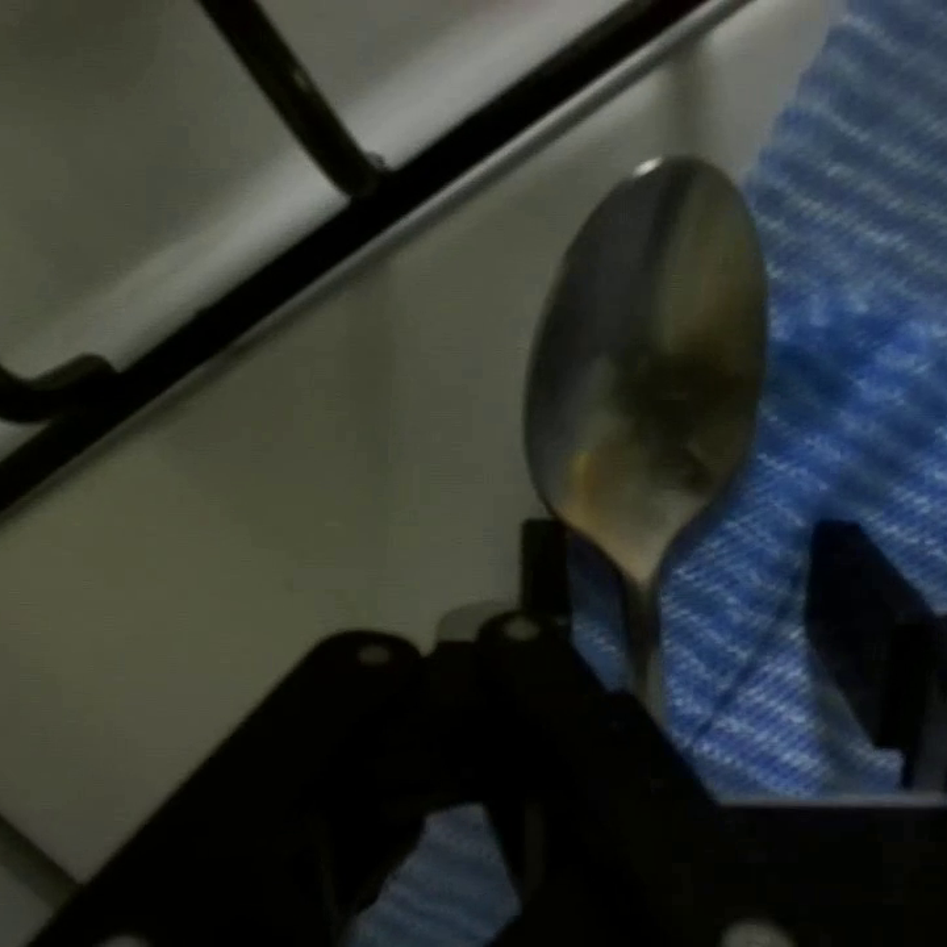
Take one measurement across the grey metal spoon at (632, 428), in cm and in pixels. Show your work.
True size: about 3.6 cm
Edge pixels: (528, 404), (747, 455)
Size in pixels = sqrt((747 - 528)^2 + (455 - 404)^2) = 225 px
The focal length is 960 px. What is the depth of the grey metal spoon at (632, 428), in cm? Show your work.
Depth = focal length * true size / size in pixels = 960 * 3.6 / 225 = 15.4 cm
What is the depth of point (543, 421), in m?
0.154
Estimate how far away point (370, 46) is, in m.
0.163
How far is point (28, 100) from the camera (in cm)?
16.1
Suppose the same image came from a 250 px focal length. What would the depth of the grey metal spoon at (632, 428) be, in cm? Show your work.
Depth = focal length * true size / size in pixels = 250 * 3.6 / 225 = 4.0 cm
